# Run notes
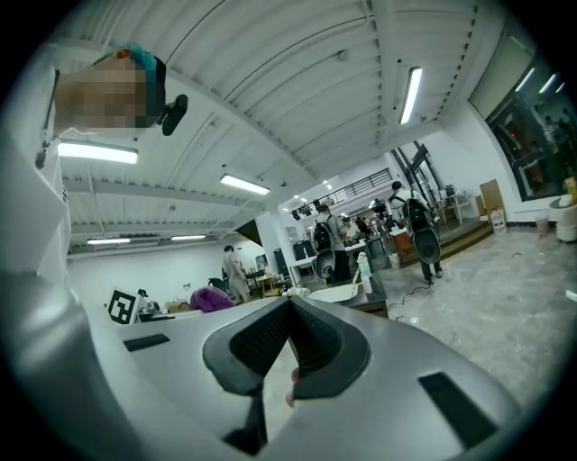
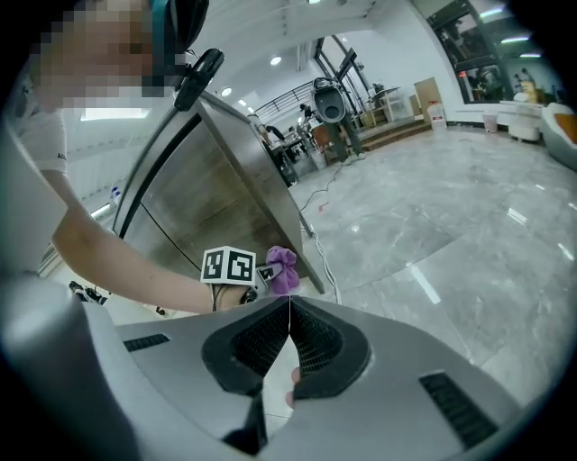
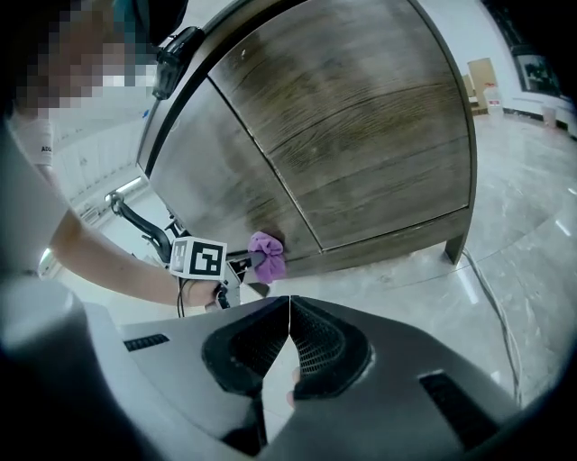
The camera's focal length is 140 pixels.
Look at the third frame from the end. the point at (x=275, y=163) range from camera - 2.55 meters
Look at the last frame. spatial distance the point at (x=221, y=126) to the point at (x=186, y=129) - 0.10 meters
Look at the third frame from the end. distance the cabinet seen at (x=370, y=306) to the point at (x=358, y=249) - 2.48 meters
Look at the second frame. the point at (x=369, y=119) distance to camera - 3.00 meters
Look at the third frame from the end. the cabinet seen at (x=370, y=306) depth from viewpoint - 0.68 meters
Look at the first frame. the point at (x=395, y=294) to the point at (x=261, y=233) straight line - 4.01 meters
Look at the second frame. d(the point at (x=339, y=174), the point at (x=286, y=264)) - 1.69 meters
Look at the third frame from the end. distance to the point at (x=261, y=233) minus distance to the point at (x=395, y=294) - 2.97 meters
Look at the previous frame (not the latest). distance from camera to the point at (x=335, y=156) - 2.44 meters
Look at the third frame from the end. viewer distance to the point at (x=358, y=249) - 2.91 meters
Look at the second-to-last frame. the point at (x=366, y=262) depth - 0.52 meters
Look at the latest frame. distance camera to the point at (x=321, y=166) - 0.22 meters
